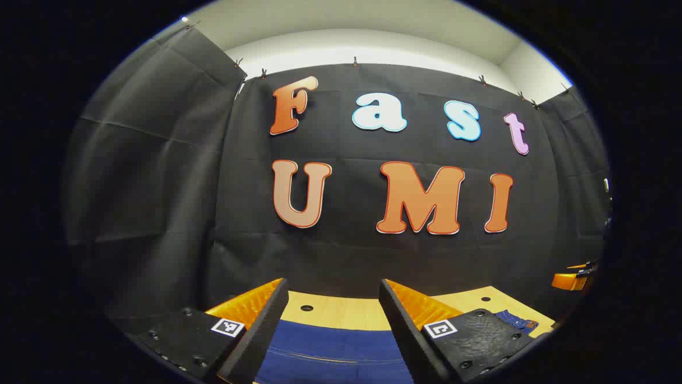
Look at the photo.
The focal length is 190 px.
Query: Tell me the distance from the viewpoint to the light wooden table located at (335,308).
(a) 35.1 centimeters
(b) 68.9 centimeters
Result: (b)
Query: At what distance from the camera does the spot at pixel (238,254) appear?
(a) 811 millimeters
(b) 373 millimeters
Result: (a)
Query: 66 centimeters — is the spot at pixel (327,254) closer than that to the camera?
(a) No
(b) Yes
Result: (a)
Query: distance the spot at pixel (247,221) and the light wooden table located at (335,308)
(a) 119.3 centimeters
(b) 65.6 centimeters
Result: (b)
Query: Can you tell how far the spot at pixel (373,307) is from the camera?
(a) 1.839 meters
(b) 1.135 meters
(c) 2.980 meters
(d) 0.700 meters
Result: (d)
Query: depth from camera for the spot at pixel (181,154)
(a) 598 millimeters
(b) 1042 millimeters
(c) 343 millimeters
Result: (a)
